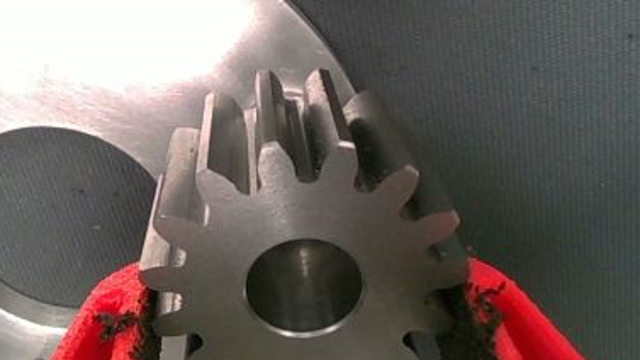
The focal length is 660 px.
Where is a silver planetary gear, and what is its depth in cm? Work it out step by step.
Location: (299, 257)
Edges: (162, 333), (413, 164)
Apparent size = √((413 − 162)² + (333 − 164)²) = 303 px
Actual size ≈ 3.8 cm
Depth = focal length × actual size / apparent size = 660 × 3.8 / 303 = 8.3 cm
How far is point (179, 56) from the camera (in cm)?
12.0
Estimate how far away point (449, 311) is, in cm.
8.2
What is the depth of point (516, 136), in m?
0.135
